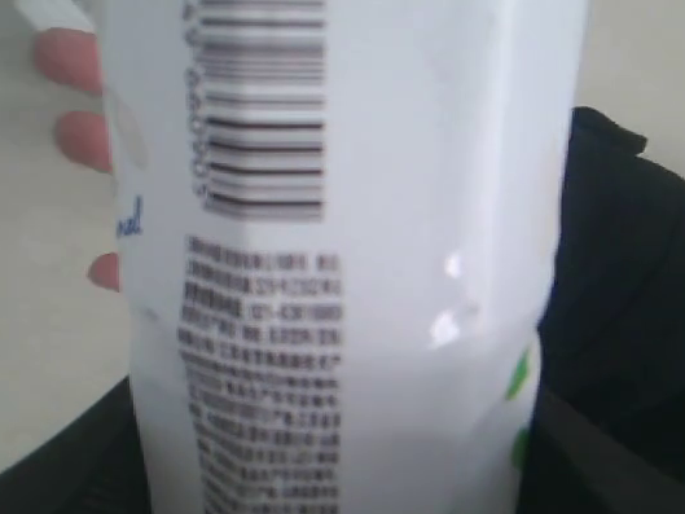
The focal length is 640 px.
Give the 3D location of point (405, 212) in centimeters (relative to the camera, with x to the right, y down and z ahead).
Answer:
(0.7, -0.5, 6.8)

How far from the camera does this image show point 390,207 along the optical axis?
67mm

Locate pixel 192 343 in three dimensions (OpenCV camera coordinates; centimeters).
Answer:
(-1.7, 1.0, 7.4)

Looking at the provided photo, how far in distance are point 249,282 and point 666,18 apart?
33.8 centimetres

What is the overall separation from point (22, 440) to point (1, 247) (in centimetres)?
9.1

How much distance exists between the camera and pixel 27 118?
11.91 inches

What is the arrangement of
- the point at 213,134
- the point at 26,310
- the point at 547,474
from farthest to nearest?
1. the point at 26,310
2. the point at 547,474
3. the point at 213,134

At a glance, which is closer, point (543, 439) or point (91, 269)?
point (543, 439)

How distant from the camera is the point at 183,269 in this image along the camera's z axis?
2.80 inches

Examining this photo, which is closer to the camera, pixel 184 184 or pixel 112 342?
pixel 184 184

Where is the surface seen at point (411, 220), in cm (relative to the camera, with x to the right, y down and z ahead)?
(0.7, -0.4, 6.9)

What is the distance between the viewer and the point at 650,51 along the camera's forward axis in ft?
1.076

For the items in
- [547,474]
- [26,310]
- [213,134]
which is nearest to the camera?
[213,134]

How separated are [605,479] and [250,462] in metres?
0.043

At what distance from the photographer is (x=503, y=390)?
3.33 inches

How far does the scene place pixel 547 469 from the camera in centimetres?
9.2

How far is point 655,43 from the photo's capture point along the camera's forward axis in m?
0.328

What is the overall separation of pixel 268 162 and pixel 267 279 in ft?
0.041

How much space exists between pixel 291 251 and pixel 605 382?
0.678ft

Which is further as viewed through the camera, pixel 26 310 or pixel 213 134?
pixel 26 310

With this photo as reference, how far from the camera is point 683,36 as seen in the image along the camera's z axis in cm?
33.0

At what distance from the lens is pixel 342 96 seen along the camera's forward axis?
6.3 cm
